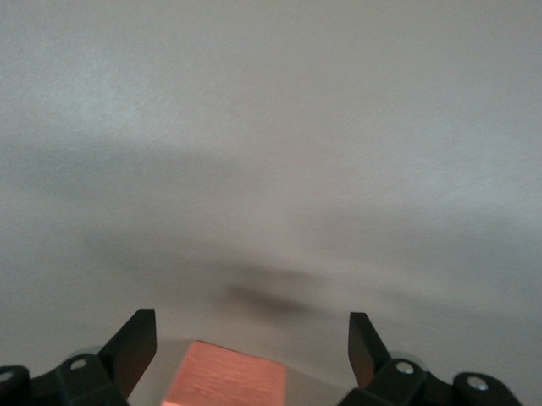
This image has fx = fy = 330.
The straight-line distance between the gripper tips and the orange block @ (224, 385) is 5 cm.
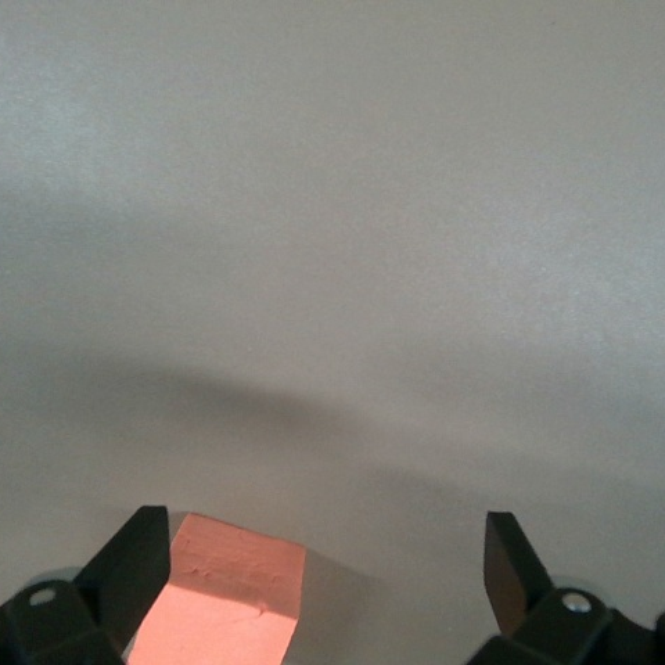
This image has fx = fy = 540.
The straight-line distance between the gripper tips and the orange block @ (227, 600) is 8 cm.
